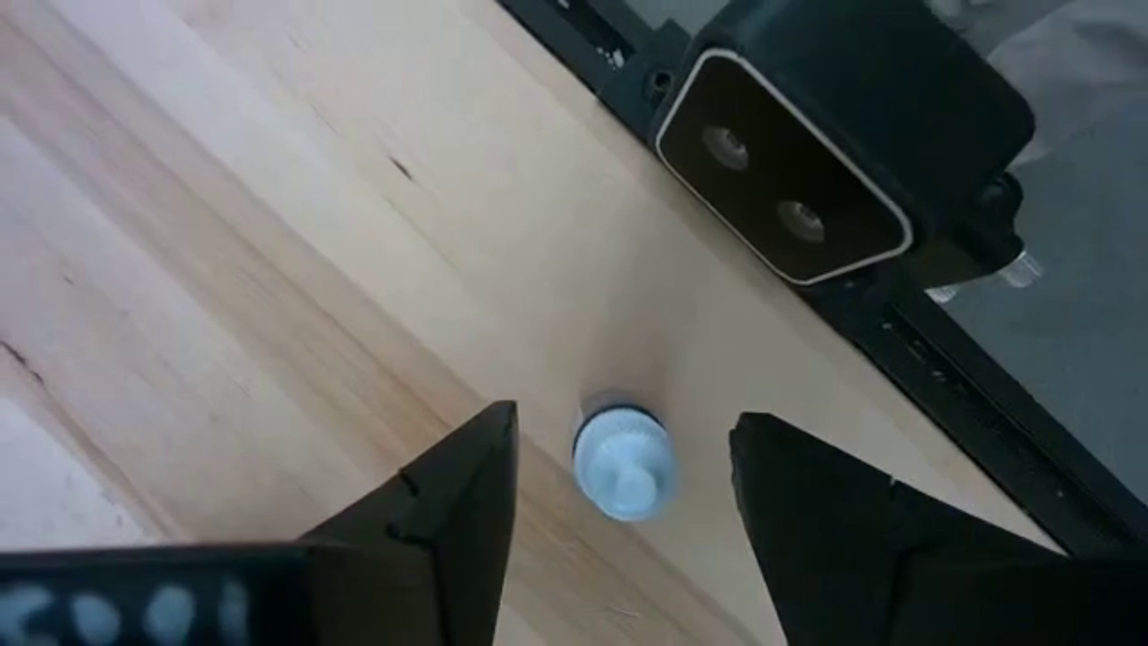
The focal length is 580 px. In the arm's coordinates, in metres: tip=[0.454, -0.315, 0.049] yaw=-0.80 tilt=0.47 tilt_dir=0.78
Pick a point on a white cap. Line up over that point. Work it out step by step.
White cap: pixel (623, 451)
Where the gripper would land: (631, 429)
Error right in the image ≈ -0.001 m
Error up in the image ≈ -0.004 m
Image right, in the arm's axes = (cos(yaw), sin(yaw)) = (cos(-0.80), sin(-0.80)) = (0.697, -0.717)
Image up, in the arm's axes = (-sin(yaw), cos(yaw)) = (0.717, 0.697)
Move = error right × image right + error up × image up = -0.001 × (0.697, -0.717) + (-0.004) × (0.717, 0.697) = (-0.004, -0.002) m
Target = tip + move = (0.454, -0.315) + (-0.004, -0.002) = (0.450, -0.317) m
Length of the move = √((-0.004)² + (-0.002)²) = 0.004 m
Already lined up (within 0.02 m)? 0.004 < 0.02, so yes
